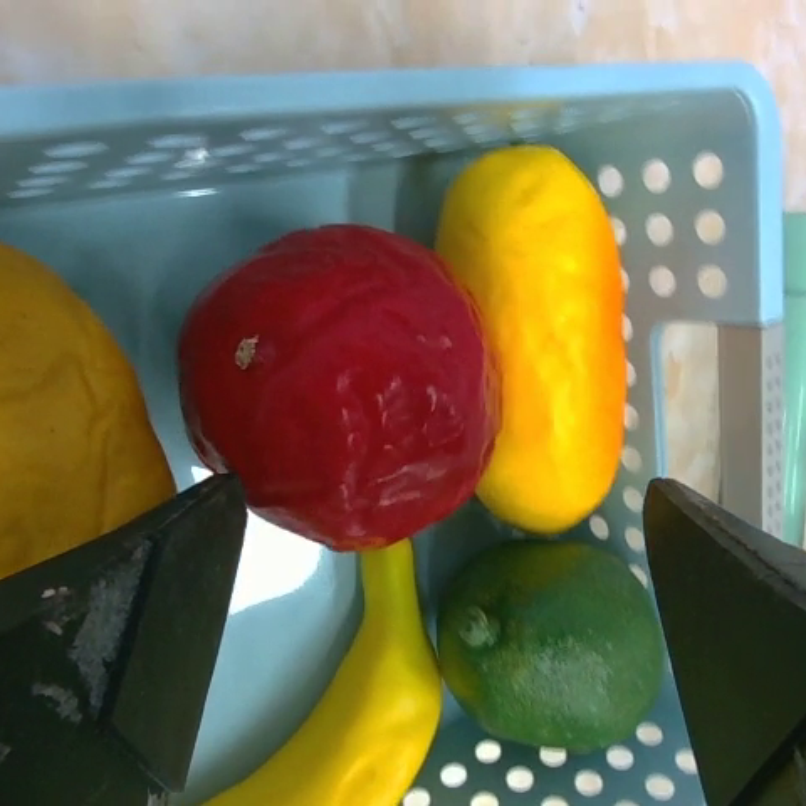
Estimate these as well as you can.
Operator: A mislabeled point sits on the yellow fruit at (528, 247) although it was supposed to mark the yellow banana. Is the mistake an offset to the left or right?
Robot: Right.
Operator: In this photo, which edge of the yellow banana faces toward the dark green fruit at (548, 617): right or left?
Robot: Right.
